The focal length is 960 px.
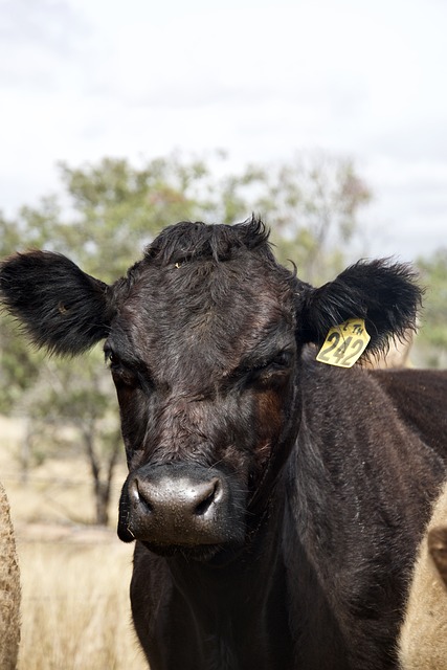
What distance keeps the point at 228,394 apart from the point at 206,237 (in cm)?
88

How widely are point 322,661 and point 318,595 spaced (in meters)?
0.30

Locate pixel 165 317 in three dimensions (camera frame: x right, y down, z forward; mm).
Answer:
(-250, -75, 4145)

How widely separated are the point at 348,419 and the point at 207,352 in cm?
146

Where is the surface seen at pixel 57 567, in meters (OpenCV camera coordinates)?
(-1.58, 2.21, 9.07)

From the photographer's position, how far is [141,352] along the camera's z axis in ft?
13.5

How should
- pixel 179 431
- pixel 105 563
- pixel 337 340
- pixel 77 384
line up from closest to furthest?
pixel 179 431
pixel 337 340
pixel 105 563
pixel 77 384

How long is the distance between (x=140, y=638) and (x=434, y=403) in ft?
7.45

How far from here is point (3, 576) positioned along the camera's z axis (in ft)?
10.5

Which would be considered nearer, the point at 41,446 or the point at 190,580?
the point at 190,580

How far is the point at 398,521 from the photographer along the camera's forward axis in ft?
15.8

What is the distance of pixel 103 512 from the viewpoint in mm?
16375

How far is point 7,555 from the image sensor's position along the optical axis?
10.7 feet

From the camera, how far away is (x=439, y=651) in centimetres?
246

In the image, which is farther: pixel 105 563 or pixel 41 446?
pixel 41 446

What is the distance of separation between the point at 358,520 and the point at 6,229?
15.4 metres

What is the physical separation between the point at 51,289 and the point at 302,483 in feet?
5.17

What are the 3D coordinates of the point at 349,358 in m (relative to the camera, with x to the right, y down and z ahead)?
(0.60, 0.11, 4.57)

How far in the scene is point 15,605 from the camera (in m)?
3.24

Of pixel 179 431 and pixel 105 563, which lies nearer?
pixel 179 431

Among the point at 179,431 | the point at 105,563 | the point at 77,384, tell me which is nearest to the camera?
the point at 179,431

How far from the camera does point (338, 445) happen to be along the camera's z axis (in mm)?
5027

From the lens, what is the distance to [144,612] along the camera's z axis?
5.00m
